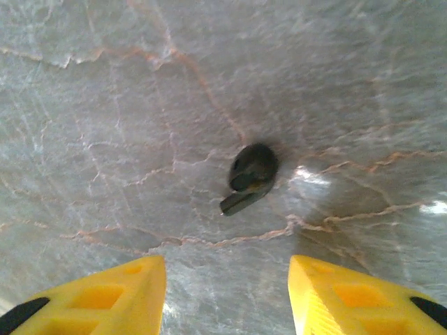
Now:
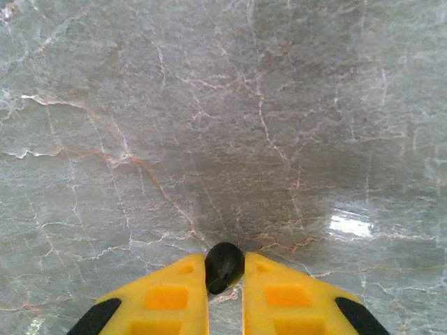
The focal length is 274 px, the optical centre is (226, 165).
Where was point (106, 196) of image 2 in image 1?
[148, 107]
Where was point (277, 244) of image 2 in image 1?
[350, 163]
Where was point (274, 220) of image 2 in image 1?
[348, 129]
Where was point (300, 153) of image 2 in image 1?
[399, 20]
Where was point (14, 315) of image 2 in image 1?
[71, 242]
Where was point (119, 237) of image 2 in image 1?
[163, 158]
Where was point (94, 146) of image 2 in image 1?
[135, 43]
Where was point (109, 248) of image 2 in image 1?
[152, 171]
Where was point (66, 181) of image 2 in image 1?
[108, 91]
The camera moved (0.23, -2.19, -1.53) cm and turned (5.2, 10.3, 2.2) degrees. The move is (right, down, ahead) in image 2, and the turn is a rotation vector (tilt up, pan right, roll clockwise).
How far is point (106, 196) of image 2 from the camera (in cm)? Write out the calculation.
Same point in image 1: (148, 107)
Lens distortion: small
With the camera's turn undone = (148, 107) rotated by (-5.2, -10.3, -2.2) degrees = (91, 134)
Shift in y = 134 - 196 = -62 px
Pixels from centre = 134 - 165 = -31 px
Depth = (focal length * move down - pixels from centre * move ahead) / shift = (274 * (-2.19) - (-31) * (-1.53)) / (-62) = (-600.06 - 47.43) / (-62) = -647.49 / (-62) = 10.4 cm
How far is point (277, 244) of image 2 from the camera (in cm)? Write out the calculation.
Same point in image 1: (350, 163)
Lens distortion: small
With the camera's turn undone = (350, 163) rotated by (-5.2, -10.3, -2.2) degrees = (295, 184)
Shift in y = 184 - 244 = -60 px
Pixels from centre = 184 - 165 = 19 px
Depth = (focal length * move down - pixels from centre * move ahead) / shift = (274 * (-2.19) - 19 * (-1.53)) / (-60) = (-600.06 - (-29.07)) / (-60) = -570.99 / (-60) = 9.5 cm
